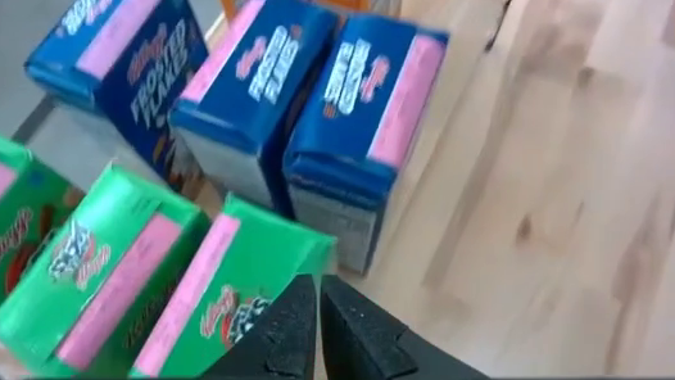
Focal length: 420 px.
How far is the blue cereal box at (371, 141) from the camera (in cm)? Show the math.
Real span ~ 3.9 cm
Edges: (302, 116), (409, 155)
Span in pixels = sqrt((409 - 302)**2 + (155 - 116)**2) = 114 px
Distance = focal length * real span / span in pixels = 420 * 3.9 / 114 = 14.4 cm
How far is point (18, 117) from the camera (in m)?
1.482
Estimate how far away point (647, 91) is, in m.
0.314
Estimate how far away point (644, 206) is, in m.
0.284
